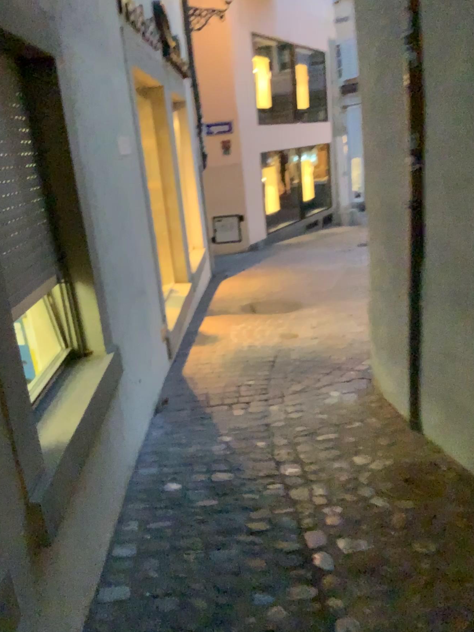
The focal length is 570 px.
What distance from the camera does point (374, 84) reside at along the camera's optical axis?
2767 mm

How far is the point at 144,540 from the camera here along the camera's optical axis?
219cm

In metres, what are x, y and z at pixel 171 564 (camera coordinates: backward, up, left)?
(-2.04, -0.89, 0.23)

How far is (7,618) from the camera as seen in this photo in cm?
119

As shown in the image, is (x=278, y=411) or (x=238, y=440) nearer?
(x=238, y=440)

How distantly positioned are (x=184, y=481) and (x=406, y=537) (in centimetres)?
103

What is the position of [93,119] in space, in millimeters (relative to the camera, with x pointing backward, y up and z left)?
(-2641, 907, 663)

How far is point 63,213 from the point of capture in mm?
2244

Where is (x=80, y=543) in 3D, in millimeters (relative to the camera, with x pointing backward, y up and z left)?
(-1785, -711, 491)

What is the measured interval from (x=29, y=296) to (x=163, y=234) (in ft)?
10.3

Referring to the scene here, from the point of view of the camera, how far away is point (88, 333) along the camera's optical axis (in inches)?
92.9

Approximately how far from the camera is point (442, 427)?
8.54ft

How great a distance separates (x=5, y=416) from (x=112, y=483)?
3.46 feet

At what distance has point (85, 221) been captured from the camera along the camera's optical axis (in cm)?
235

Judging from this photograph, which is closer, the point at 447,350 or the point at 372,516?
the point at 372,516

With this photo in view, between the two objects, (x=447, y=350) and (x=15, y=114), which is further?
(x=447, y=350)

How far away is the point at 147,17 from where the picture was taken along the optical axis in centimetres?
471

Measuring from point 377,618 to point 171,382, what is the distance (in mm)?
2532

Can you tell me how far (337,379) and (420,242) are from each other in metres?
1.39

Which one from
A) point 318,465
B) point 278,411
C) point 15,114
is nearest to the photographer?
point 15,114

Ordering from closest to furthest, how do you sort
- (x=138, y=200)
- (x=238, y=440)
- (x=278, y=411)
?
1. (x=238, y=440)
2. (x=278, y=411)
3. (x=138, y=200)

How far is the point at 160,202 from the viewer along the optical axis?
4.84 meters

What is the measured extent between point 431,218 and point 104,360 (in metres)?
1.50
